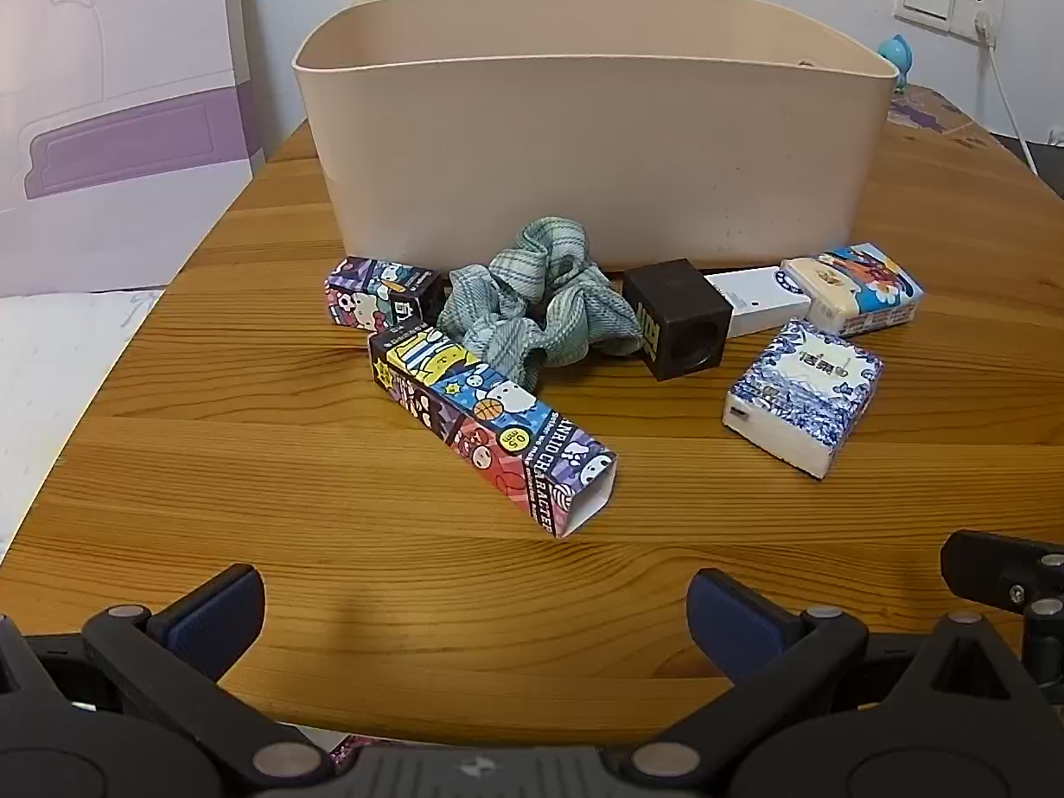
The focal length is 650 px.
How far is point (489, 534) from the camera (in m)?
0.218
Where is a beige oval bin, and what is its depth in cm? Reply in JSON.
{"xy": [704, 128], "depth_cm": 24.1}
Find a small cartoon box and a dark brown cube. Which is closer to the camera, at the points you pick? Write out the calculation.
Small cartoon box: pixel (551, 467), depth: about 20.6 cm
Dark brown cube: pixel (681, 311), depth: about 24.6 cm
Compare the depths: 20.6 < 24.6
Closer to the camera: small cartoon box
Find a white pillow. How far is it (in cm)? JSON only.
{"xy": [28, 366], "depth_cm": 74.0}
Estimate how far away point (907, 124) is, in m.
0.498
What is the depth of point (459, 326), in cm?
26.7
